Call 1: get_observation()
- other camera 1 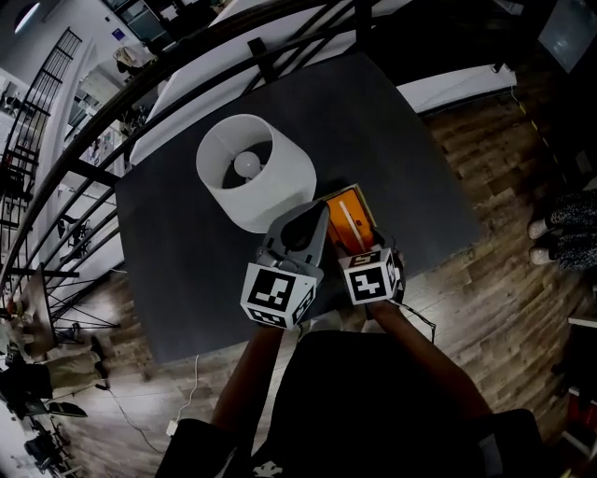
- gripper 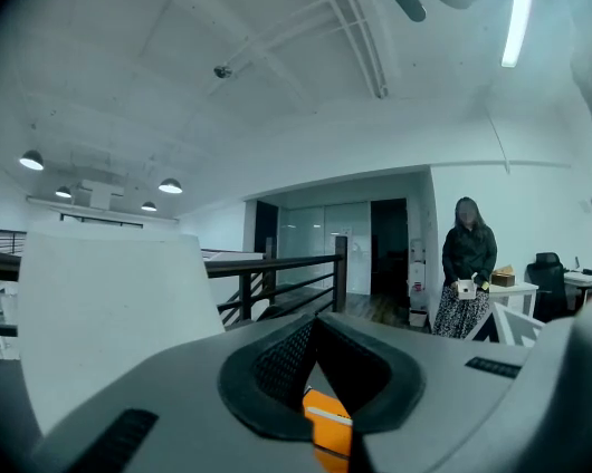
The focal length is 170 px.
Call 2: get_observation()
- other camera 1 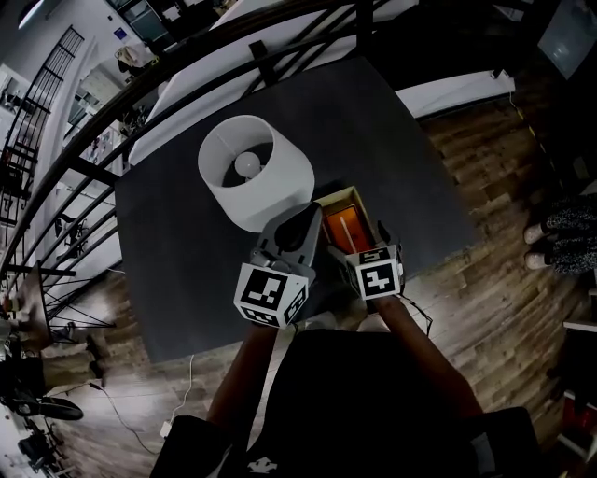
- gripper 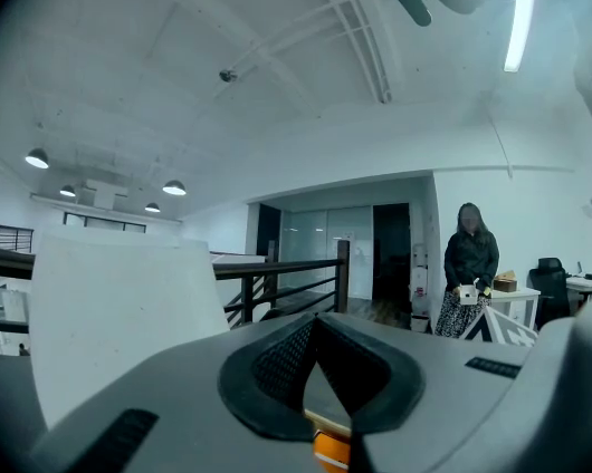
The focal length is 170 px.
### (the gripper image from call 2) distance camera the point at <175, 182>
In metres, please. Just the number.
3.15

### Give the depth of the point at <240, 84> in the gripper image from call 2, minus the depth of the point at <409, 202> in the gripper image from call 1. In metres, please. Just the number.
-1.13

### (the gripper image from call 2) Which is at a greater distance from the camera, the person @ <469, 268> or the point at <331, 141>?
point at <331, 141>

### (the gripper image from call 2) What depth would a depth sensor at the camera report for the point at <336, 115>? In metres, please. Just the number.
2.42

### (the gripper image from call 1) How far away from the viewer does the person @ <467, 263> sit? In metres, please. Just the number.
0.92

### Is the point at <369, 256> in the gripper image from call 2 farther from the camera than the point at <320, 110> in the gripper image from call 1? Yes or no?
Yes

